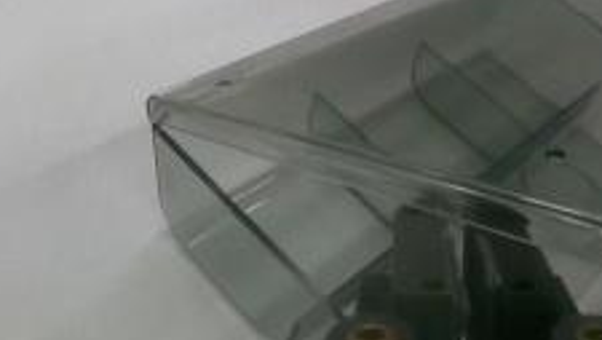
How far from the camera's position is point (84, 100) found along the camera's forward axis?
0.704 ft

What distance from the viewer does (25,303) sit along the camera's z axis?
0.542 ft

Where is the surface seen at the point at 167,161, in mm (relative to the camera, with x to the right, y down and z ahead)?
(-34, -2, 157)

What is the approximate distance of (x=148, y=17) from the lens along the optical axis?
249 millimetres

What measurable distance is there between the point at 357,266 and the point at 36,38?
144 mm

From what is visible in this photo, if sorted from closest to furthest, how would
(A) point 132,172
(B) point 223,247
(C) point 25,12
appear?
(B) point 223,247
(A) point 132,172
(C) point 25,12

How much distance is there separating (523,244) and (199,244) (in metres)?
0.106

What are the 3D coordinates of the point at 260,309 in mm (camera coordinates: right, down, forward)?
(-10, 38, 161)

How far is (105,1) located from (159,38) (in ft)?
0.094

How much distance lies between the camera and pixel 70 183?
19.2 centimetres

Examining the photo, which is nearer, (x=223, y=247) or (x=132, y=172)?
(x=223, y=247)

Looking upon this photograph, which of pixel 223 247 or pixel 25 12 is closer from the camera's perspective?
pixel 223 247

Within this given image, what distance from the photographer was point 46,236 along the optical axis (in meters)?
0.179

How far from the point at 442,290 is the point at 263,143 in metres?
0.067

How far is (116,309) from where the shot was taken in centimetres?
16.8

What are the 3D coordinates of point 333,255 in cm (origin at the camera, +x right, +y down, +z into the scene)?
(1.1, 2.8, 18.9)

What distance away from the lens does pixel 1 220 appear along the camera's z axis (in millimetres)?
180

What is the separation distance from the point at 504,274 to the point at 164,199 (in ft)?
0.388

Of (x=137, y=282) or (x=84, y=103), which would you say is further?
(x=84, y=103)

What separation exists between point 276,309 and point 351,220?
0.057 meters

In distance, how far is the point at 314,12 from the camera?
27.3cm

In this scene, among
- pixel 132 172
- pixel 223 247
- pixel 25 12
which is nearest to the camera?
pixel 223 247

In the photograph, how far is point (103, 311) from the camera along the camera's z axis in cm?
16.7
